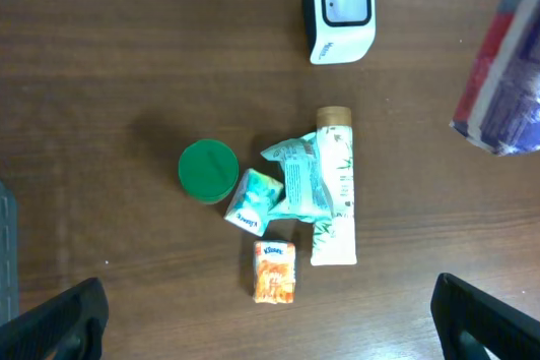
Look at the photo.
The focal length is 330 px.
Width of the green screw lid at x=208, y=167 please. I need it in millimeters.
63 millimeters
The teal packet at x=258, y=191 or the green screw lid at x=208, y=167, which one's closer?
The green screw lid
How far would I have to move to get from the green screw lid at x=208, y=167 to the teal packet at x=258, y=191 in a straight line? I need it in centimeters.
8.3 centimeters
